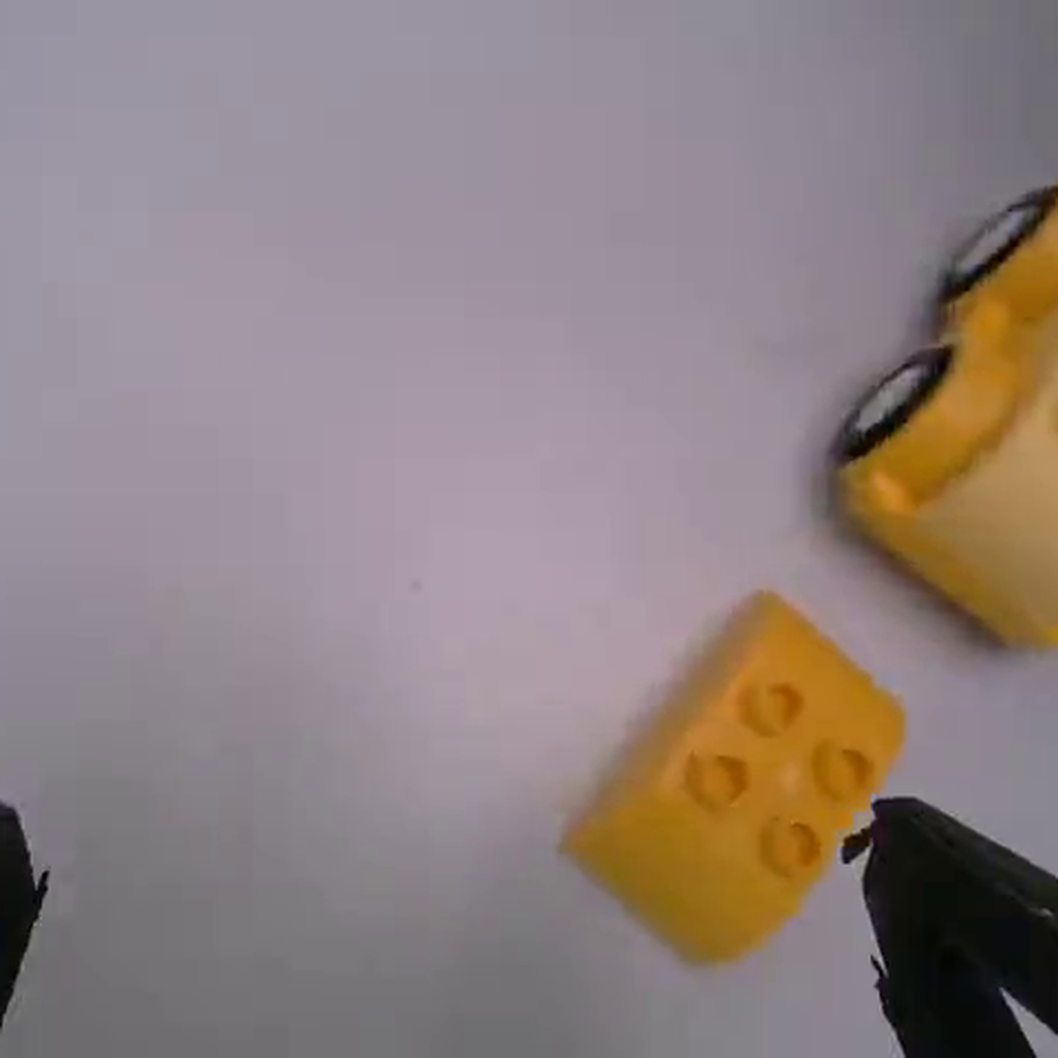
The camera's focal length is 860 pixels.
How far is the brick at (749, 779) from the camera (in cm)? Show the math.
True size ≈ 6.0 cm
Edges: (638, 915), (849, 658)
Size in pixels = sqrt((849 - 638)^2 + (915 - 658)^2) = 333 px
Depth = focal length * true size / size in pixels = 860 * 6.0 / 333 = 15.5 cm
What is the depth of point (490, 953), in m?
0.150
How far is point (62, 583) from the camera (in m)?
0.152
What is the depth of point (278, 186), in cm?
17.4
